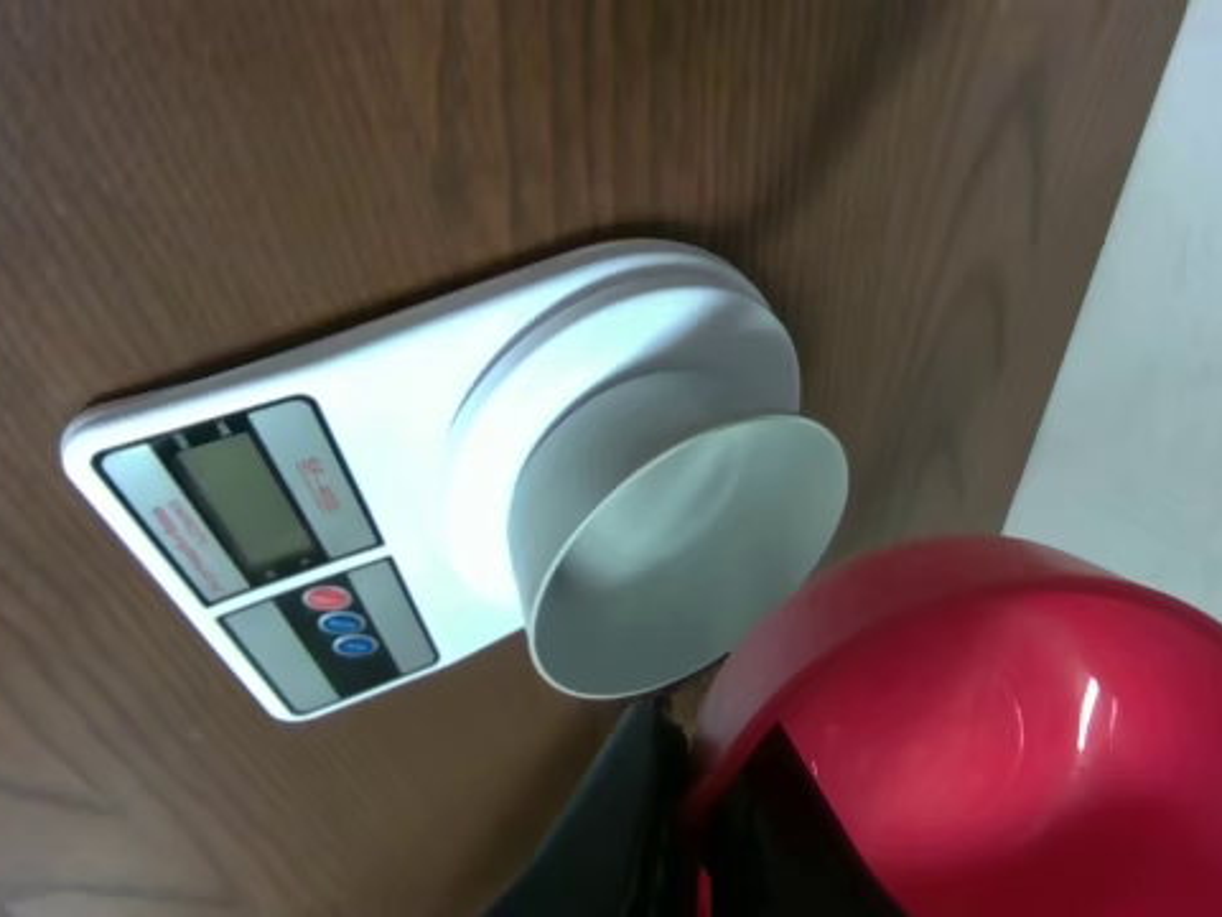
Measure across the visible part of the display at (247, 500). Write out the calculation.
Physical size ≈ 2.1 cm
Edges: (214, 521), (277, 483)
Size in pixels = sqrt((277 - 214)^2 + (521 - 483)^2) = 74 px
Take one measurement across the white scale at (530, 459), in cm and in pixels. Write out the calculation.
Physical size ≈ 19.8 cm
Edges: (183, 610), (796, 411)
Size in pixels = sqrt((796 - 183)^2 + (610 - 411)^2) = 644 px
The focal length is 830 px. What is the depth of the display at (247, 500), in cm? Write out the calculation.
Distance from the camera = focal length * physical size / size in pixels = 830 * 2.1 / 74 = 23.6 cm
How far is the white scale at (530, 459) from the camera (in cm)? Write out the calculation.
Distance from the camera = focal length * physical size / size in pixels = 830 * 19.8 / 644 = 25.5 cm
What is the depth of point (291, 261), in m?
0.220
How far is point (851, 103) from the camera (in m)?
0.293
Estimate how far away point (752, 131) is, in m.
0.277
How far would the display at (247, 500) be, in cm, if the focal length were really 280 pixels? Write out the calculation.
Distance from the camera = focal length * physical size / size in pixels = 280 * 2.1 / 74 = 7.9 cm
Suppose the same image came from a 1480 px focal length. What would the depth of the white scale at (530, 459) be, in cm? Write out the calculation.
Distance from the camera = focal length * physical size / size in pixels = 1480 * 19.8 / 644 = 45.5 cm
